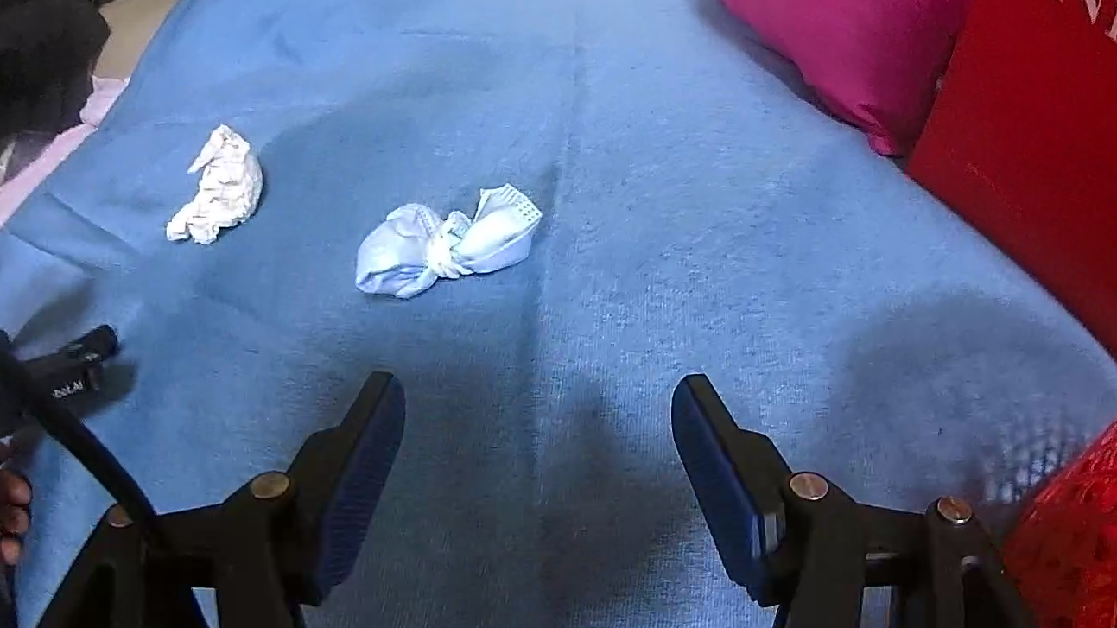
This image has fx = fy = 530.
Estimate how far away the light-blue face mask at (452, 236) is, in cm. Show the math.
Physical size ~ 8.3 cm
Endpoints: (356, 267), (538, 209)
Apparent size = sqrt((538 - 356)**2 + (267 - 209)**2) = 191 px
Distance from the camera = focal length * physical size / apparent size = 530 * 8.3 / 191 = 23.0 cm
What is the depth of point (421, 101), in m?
0.374
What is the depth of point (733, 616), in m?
0.129
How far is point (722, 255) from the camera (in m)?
0.242
